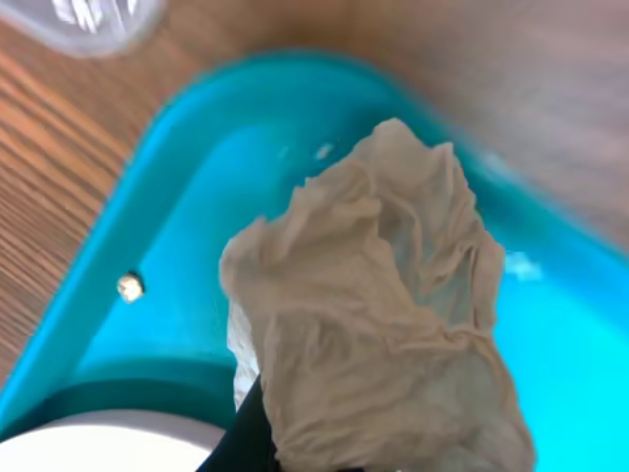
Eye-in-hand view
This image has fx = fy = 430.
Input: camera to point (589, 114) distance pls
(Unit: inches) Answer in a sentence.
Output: I'd estimate 5 inches.
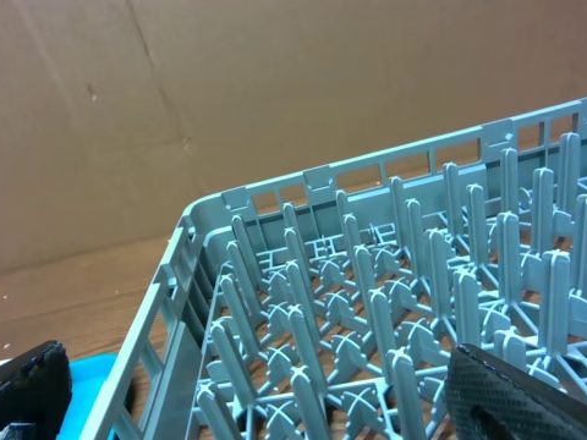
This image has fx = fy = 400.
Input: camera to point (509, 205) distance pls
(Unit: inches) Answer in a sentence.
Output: I'd estimate 17 inches.
